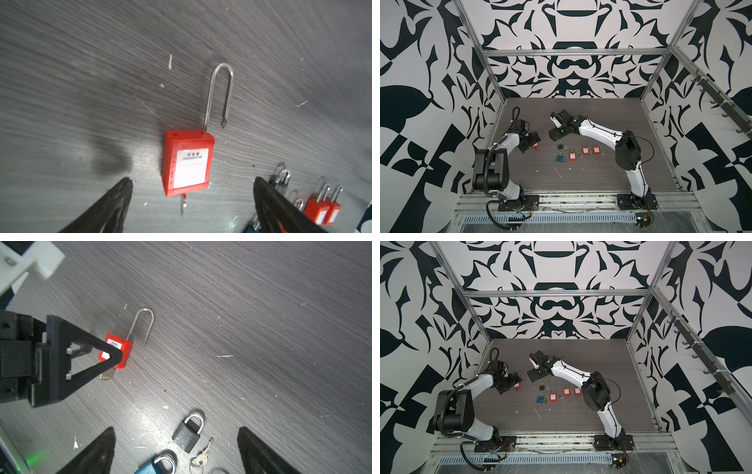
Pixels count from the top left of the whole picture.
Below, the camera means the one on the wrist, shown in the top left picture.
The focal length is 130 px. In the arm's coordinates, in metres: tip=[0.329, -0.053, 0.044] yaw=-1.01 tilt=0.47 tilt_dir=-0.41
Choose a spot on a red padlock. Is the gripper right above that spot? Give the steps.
Red padlock: at (188, 163)
Spot straight below the gripper: (184, 176)
Offset right in the picture ≈ 0.003 m
Offset up in the picture ≈ 0.011 m
Picture right, in the arm's axes = (cos(yaw), sin(yaw)) = (cos(-1.01), sin(-1.01)) = (0.532, -0.847)
Picture up, in the arm's axes = (-sin(yaw), cos(yaw)) = (0.847, 0.532)
Move = offset right * picture right + offset up * picture up = 0.003 * (0.532, -0.847) + 0.011 * (0.847, 0.532) = (0.011, 0.003) m
Goal = tip + move = (0.329, -0.053) + (0.011, 0.003) = (0.340, -0.050) m
Distance to move = sqrt(0.011^2 + 0.003^2) = 0.011 m
Lined up (within 0.02 m)? 0.011 < 0.02, so yes
